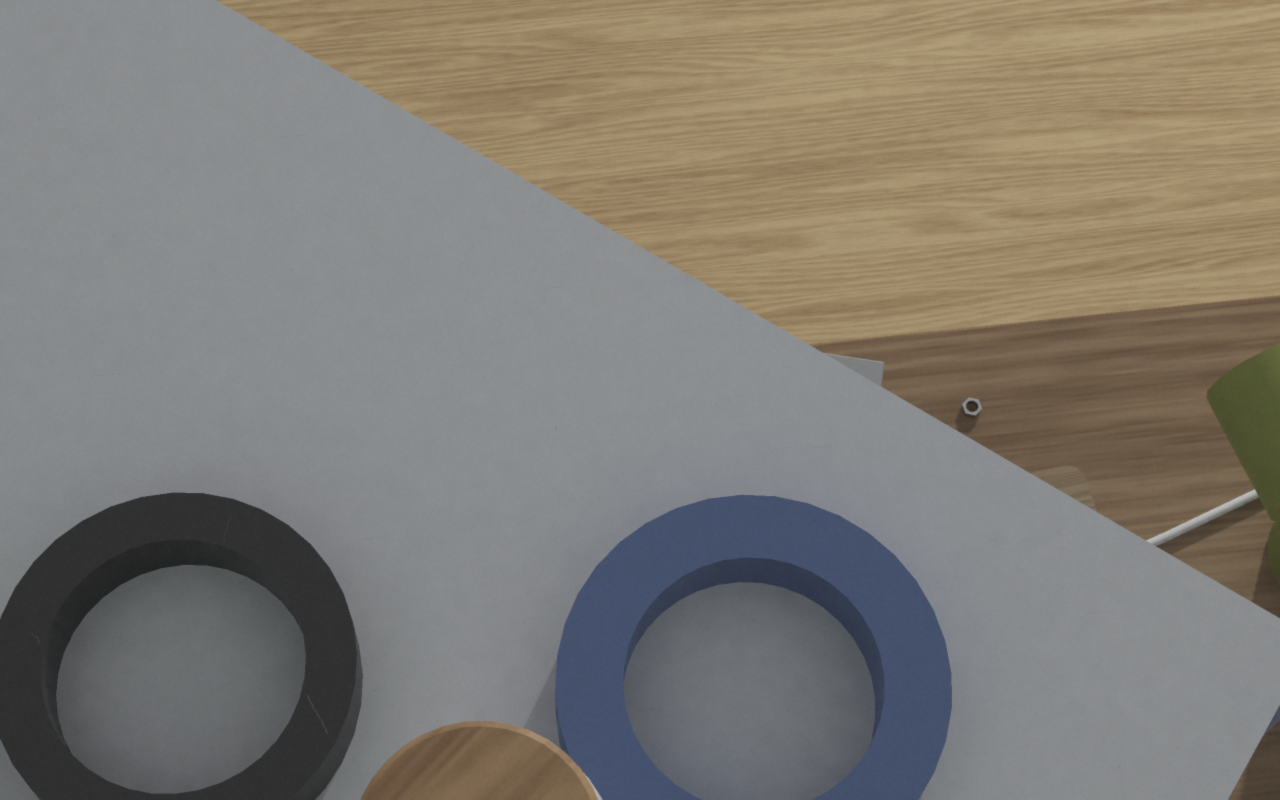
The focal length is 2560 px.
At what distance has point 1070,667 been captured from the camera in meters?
0.771

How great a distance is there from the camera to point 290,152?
2.717ft

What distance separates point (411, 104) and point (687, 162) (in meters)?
0.255

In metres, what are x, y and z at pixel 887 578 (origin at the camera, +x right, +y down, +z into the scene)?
(0.073, 0.053, 0.755)

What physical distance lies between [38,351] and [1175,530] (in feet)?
2.484

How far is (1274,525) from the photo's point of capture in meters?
1.377

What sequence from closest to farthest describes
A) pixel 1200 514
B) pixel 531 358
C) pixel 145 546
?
pixel 145 546, pixel 531 358, pixel 1200 514

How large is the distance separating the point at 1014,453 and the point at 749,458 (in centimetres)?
63.3

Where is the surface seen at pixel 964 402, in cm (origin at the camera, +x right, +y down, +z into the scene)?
(17.8, 0.1, 140.7)

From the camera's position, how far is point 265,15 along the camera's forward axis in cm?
234.0

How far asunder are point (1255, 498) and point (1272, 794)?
0.533ft

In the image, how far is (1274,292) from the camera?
2.265m

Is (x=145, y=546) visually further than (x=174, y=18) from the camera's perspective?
No

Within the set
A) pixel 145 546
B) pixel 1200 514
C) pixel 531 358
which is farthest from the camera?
pixel 1200 514

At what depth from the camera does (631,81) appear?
7.628 feet

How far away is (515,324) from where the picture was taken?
0.808 metres

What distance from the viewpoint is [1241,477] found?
1.401 meters

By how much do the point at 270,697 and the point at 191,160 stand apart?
18.1 centimetres

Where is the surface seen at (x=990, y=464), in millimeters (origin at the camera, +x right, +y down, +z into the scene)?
(109, 20, 795)

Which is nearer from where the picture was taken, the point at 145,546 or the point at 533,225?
the point at 145,546

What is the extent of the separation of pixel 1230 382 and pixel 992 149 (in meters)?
1.256

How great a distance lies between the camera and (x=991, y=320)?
2.247 metres
